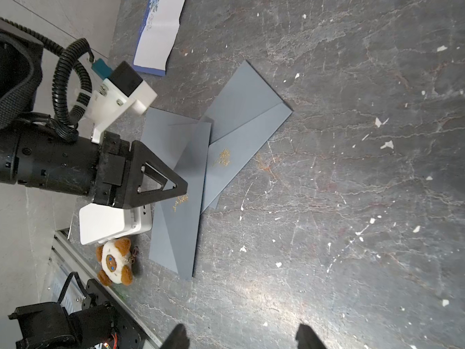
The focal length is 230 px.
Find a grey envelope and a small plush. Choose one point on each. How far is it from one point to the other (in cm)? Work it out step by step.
Grey envelope: pixel (247, 99), depth ≈ 31.4 cm
Small plush: pixel (113, 253), depth ≈ 39.5 cm
Difference across the image ≈ 31.5 cm
Depth difference = 39.5 − 31.4 = 8.1 cm
Total distance = √(difference across the image² + depth difference²) = √(31.5² + 8.1²) = 32.5 cm
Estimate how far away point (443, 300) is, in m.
0.20
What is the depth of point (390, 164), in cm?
22.7
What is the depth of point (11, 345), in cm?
30.0
